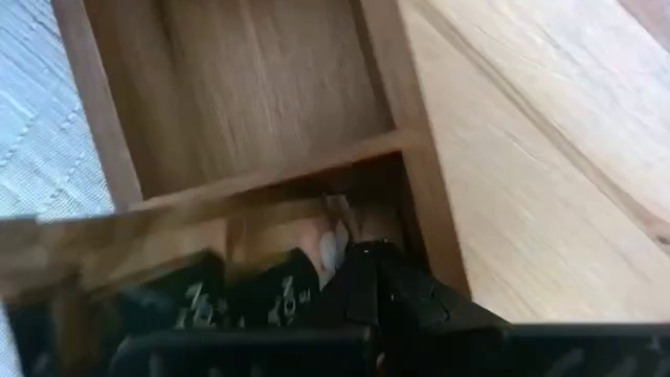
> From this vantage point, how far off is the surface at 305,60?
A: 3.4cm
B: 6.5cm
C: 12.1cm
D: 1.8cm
C
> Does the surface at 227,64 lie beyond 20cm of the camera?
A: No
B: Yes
A
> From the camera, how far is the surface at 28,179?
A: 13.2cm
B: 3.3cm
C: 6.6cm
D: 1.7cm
A
